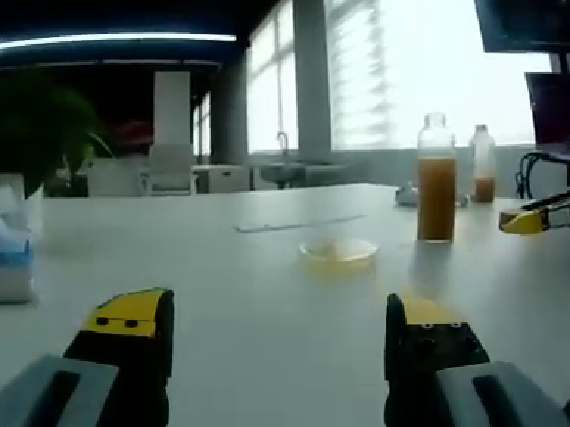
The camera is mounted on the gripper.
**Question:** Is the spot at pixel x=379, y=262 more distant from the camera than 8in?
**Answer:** Yes

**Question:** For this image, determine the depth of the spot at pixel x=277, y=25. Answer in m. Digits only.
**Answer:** 3.315

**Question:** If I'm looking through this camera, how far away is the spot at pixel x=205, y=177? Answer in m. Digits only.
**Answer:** 3.179

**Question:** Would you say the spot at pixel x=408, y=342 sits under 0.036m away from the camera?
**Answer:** No

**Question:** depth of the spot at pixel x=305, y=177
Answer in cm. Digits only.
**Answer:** 222.3

